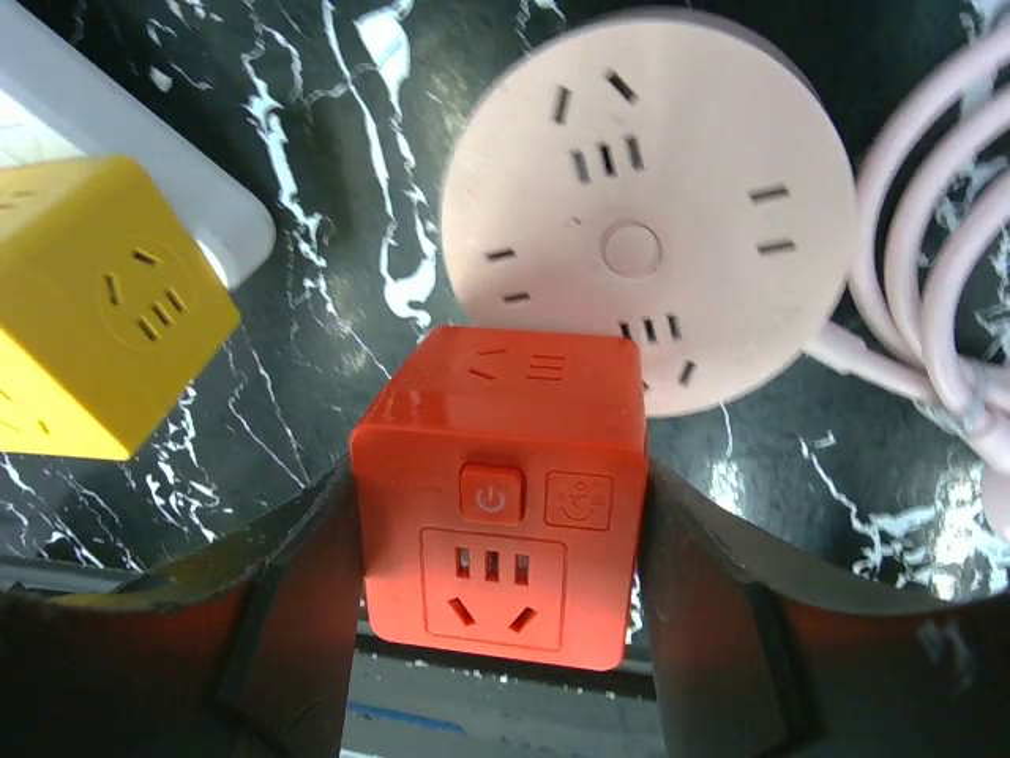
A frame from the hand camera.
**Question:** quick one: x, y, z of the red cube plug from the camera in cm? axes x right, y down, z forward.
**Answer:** (-0.2, 1.4, 11.7)

